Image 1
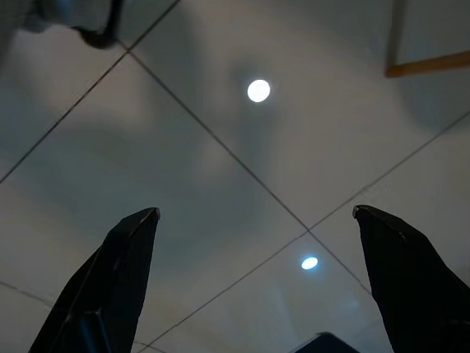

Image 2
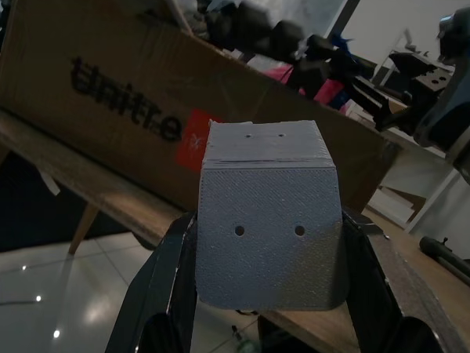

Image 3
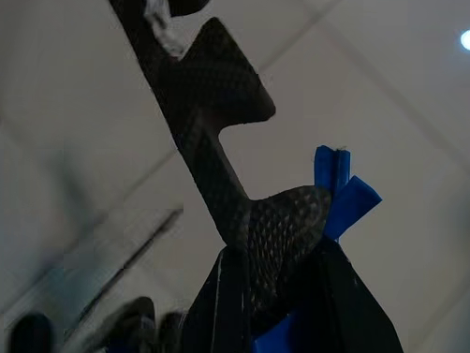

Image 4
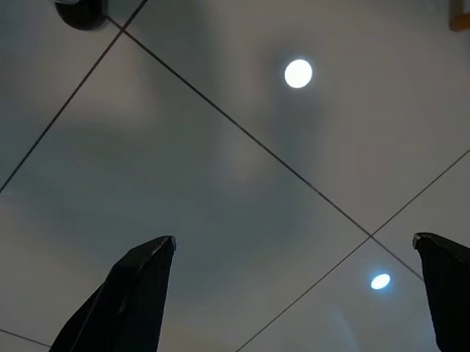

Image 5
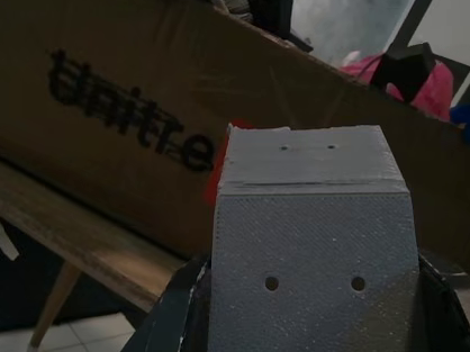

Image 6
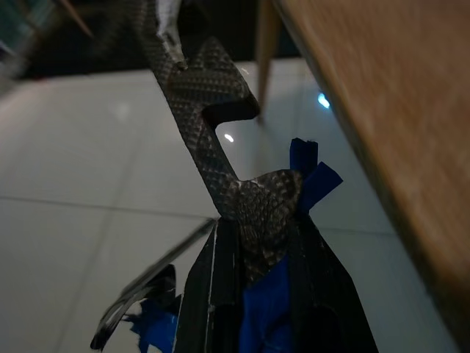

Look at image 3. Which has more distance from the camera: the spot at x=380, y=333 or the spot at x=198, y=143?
the spot at x=198, y=143
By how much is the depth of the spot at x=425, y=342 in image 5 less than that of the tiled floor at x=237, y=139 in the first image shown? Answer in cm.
59.6 cm
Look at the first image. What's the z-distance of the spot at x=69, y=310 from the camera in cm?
6.7 cm
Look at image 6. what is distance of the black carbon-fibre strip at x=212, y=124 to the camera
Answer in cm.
12.8 cm
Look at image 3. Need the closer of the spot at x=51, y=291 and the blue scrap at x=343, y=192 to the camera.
the blue scrap at x=343, y=192
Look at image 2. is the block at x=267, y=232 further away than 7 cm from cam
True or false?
true
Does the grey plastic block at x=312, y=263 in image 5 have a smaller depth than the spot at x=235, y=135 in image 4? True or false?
true
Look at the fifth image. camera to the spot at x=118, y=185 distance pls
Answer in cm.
38.8 cm
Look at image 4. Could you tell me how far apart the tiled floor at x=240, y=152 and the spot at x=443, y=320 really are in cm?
59.0 cm
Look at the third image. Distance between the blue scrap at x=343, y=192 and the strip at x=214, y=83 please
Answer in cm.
5.1 cm
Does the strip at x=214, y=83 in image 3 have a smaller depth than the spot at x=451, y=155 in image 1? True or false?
true
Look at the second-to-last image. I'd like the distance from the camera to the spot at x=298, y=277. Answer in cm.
9.2 cm
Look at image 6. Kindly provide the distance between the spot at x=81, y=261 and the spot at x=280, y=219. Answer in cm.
90.0 cm
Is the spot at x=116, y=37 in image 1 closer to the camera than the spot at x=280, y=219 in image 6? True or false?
false
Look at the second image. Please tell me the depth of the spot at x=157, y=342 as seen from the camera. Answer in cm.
6.5 cm
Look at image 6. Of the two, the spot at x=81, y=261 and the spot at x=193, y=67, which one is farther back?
the spot at x=81, y=261
